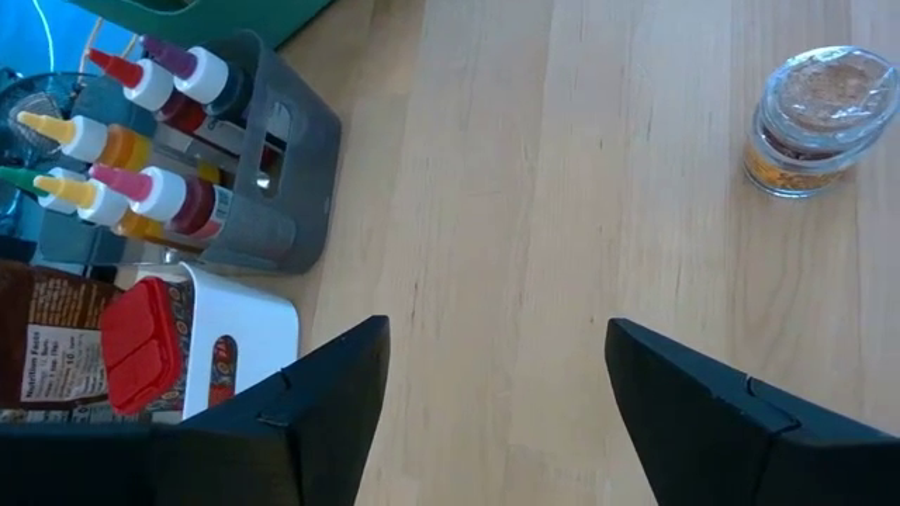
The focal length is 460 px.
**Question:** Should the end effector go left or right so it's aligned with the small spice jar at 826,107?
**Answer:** right

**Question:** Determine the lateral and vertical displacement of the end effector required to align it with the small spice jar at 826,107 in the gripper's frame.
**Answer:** 0.118 m to the right, 0.051 m up

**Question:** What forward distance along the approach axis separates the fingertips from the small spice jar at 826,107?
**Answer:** about 0.067 m

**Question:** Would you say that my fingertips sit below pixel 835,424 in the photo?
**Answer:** no

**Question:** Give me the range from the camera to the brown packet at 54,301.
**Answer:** about 0.252 m

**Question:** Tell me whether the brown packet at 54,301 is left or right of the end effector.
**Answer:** left

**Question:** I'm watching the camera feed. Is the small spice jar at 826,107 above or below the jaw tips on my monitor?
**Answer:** above

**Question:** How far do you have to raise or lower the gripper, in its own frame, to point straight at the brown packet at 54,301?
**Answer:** 0.054 m down

